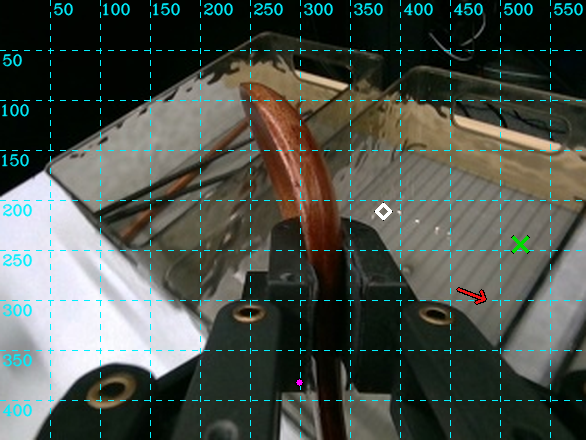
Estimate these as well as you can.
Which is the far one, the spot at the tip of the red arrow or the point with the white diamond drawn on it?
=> point with the white diamond drawn on it
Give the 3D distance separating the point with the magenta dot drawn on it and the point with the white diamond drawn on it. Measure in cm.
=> 26
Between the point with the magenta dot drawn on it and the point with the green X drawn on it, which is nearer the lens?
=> point with the magenta dot drawn on it
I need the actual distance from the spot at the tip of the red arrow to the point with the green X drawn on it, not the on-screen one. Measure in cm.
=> 5
